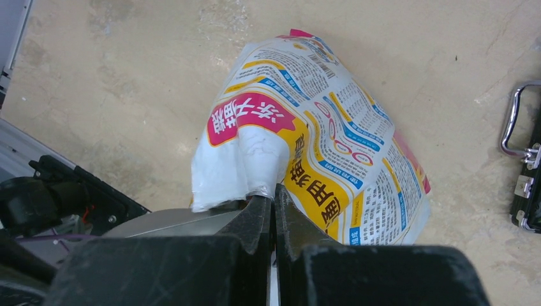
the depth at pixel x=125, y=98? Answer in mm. 489 millimetres.
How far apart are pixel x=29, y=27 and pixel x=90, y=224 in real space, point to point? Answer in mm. 383 millimetres.
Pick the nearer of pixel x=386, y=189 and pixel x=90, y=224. Pixel x=386, y=189.
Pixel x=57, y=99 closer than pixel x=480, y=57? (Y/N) N.
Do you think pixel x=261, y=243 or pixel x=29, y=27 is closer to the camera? Pixel x=261, y=243.
